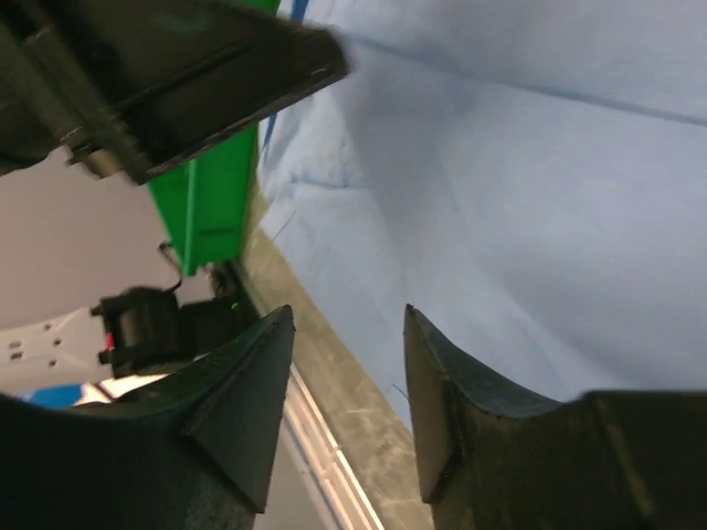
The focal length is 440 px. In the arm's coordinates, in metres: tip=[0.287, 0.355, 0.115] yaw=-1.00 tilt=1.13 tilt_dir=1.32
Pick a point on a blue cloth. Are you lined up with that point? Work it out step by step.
Blue cloth: pixel (499, 176)
Spot straight below the gripper: (524, 283)
Offset right in the picture ≈ -0.004 m
Offset up in the picture ≈ 0.050 m
Picture right, in the arm's axes = (cos(yaw), sin(yaw)) = (cos(-1.00), sin(-1.00)) = (0.540, -0.841)
Picture up, in the arm's axes = (-sin(yaw), cos(yaw)) = (0.841, 0.540)
Move = offset right × picture right + offset up × picture up = -0.004 × (0.540, -0.841) + 0.050 × (0.841, 0.540) = (0.040, 0.030) m
Target = tip + move = (0.287, 0.355) + (0.040, 0.030) = (0.327, 0.385) m
Distance to move = √(0.040² + 0.030²) = 0.050 m
Lined up (within 0.02 m)? 0.050 ≥ 0.02, so no
